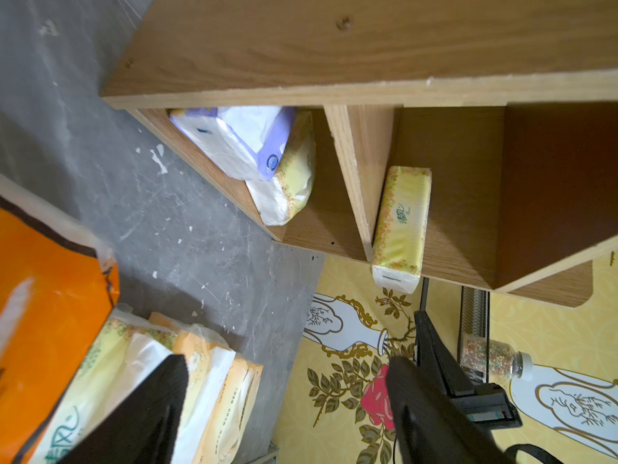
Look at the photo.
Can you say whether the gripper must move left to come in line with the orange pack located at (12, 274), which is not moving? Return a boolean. True
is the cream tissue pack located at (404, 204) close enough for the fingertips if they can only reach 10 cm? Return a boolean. False
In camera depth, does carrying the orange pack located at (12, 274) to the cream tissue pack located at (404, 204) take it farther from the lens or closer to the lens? Farther
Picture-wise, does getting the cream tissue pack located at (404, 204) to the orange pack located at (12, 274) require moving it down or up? Down
